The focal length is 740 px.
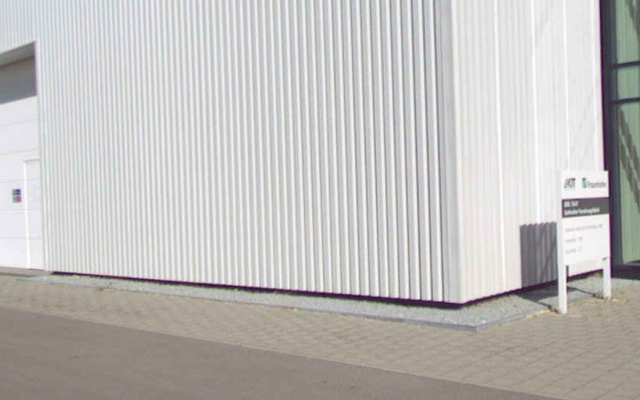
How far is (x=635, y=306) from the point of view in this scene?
26.8 ft

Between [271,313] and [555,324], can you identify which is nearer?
[555,324]

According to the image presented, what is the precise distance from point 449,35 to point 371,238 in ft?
7.88

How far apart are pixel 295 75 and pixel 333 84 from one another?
2.11 ft

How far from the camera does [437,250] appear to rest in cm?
791

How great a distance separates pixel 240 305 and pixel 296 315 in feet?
3.76

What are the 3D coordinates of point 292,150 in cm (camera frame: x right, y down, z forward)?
(-33, -61, 939)

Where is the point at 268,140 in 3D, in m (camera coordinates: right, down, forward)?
(-0.67, -0.76, 9.74)

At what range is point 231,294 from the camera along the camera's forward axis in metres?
10.2

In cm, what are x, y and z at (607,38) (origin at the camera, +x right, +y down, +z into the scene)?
(412, -224, 1036)

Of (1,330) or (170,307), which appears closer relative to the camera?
(1,330)

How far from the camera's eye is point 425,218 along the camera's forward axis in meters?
7.97

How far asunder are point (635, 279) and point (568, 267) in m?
1.36

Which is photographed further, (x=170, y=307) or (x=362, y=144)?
(x=170, y=307)

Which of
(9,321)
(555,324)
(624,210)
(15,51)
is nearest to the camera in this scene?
(555,324)

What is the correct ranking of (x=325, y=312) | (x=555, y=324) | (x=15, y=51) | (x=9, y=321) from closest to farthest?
(x=555, y=324), (x=325, y=312), (x=9, y=321), (x=15, y=51)

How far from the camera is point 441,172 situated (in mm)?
7851

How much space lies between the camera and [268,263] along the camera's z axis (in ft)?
32.2

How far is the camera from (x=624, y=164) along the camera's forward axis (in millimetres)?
10378

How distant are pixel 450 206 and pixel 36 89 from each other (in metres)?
10.9

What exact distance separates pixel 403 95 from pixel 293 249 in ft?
8.21

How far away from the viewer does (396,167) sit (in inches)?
326

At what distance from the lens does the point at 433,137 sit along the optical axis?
7.91 metres
